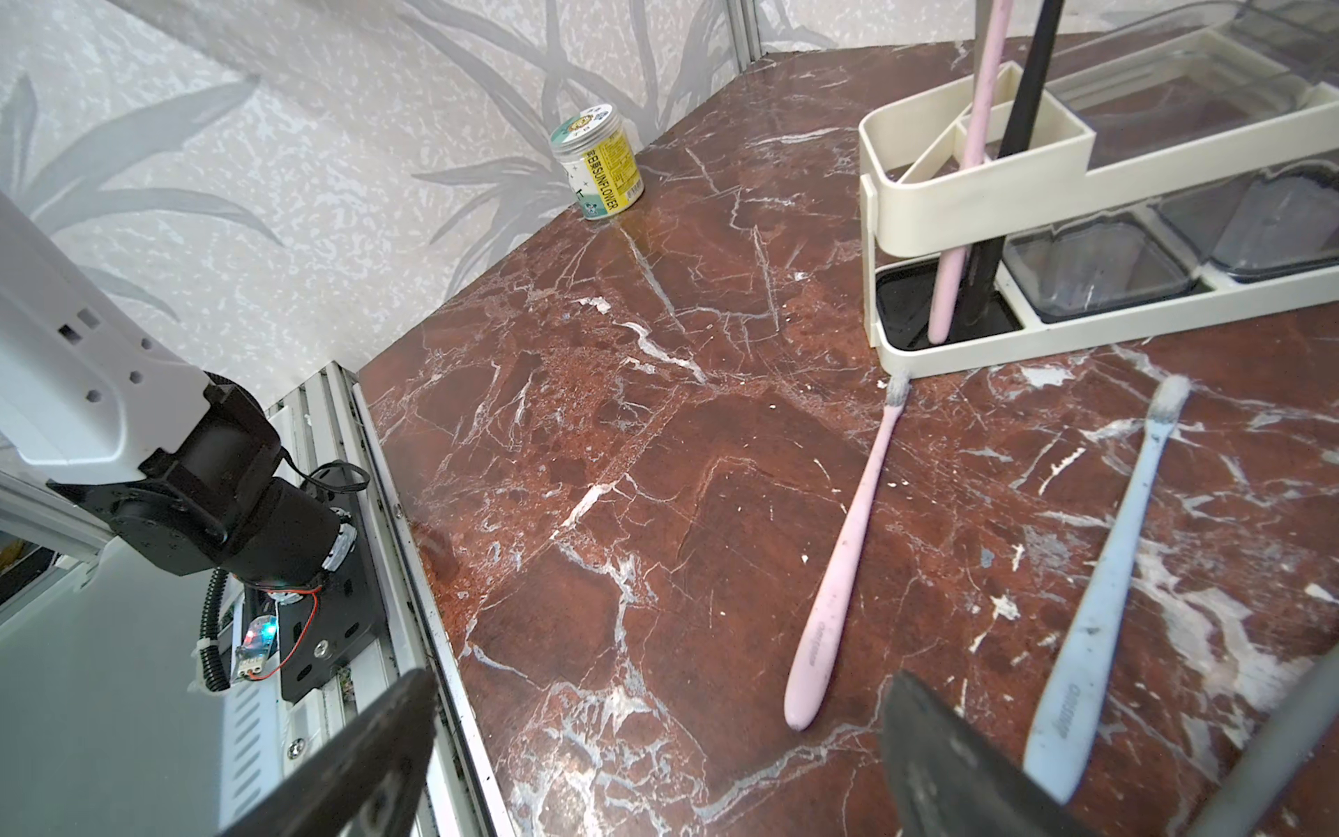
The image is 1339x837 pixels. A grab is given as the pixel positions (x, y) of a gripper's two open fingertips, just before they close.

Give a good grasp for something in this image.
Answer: [[1065, 551], [1158, 585]]

